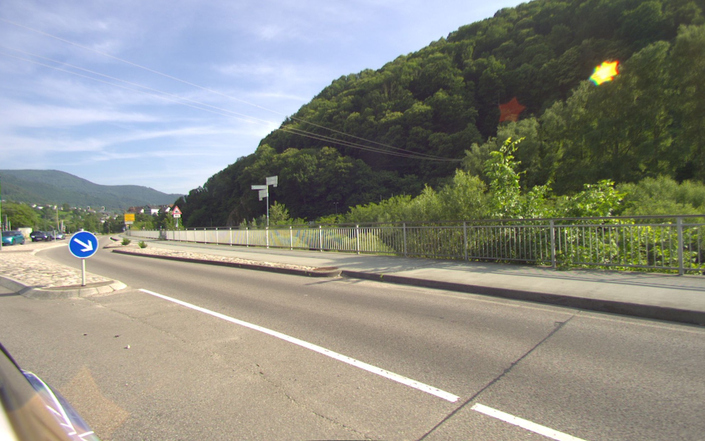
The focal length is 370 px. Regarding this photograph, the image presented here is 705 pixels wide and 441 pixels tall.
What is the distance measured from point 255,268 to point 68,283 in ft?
16.8

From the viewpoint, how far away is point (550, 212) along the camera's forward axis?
359 inches

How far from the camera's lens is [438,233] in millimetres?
13261

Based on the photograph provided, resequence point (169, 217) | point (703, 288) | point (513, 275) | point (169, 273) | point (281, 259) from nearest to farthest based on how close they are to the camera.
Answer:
point (703, 288) < point (513, 275) < point (169, 273) < point (281, 259) < point (169, 217)

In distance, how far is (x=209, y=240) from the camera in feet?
86.1

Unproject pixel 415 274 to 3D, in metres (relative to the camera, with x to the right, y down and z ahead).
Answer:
(1.60, 1.24, 8.55)

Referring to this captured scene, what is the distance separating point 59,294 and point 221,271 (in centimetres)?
455

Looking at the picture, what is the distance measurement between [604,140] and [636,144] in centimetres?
497

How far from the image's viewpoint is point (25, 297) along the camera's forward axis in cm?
762

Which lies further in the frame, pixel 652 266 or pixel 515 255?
pixel 515 255

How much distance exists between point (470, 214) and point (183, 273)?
8750 mm

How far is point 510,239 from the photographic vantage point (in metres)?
10.2

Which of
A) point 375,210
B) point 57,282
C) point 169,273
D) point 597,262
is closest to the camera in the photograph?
point 57,282

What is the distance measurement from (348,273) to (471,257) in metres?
3.65

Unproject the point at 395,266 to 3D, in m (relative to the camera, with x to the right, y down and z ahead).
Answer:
(1.32, 1.26, 10.08)

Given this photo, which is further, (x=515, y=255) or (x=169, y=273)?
(x=169, y=273)

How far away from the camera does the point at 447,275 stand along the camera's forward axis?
318 inches

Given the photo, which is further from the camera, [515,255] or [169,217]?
[169,217]

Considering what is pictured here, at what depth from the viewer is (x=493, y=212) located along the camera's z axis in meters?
10.8

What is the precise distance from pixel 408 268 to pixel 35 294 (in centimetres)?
836

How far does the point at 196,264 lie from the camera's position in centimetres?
1430

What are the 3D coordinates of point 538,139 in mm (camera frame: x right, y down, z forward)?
(36502, -14741, 69991)

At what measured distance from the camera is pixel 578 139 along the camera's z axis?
59.5 metres
